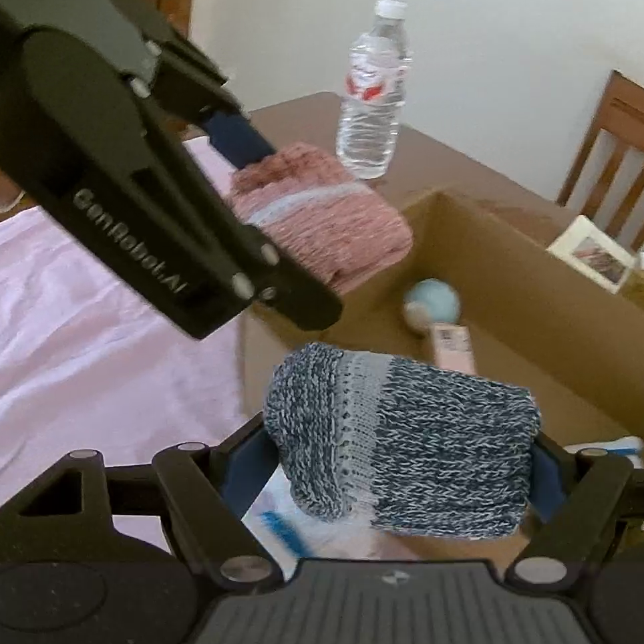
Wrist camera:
For a loop over y counting up from 0 in top-left-origin pixel coordinates, which is reached first, the pink knit roll seen at <298, 196> or the grey sock seen at <395, 443>?
the pink knit roll
Loading items starting from the right side of the image, is the grey sock seen at <395, 443> loaded after or before the pink knit roll seen at <298, 196>?
before
If a sonar at the camera pinged, whose echo would come back first, the pink knit roll seen at <298, 196> or the grey sock seen at <395, 443>?
the grey sock
